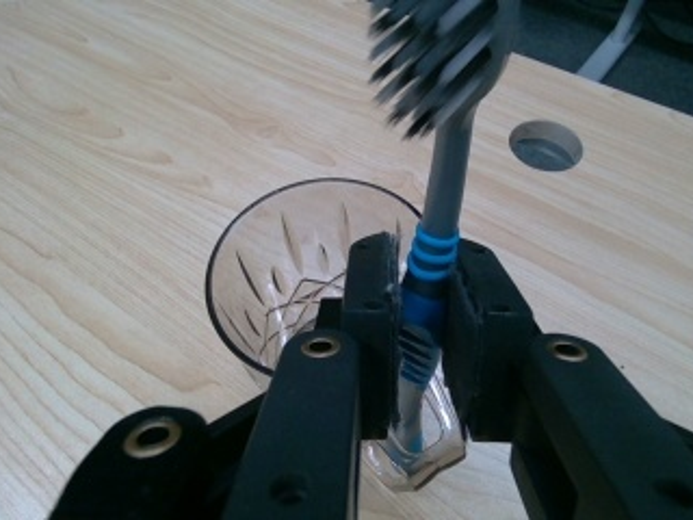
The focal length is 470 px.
In the comparison between the point at 172,37 and the mug seen at 278,269, the closer to the camera is the mug seen at 278,269.
As far as I can tell, the point at 512,79 is 35cm from the camera.
Relative to the camera, the grey toothbrush seen at 438,217 sits at a depth of 9cm.
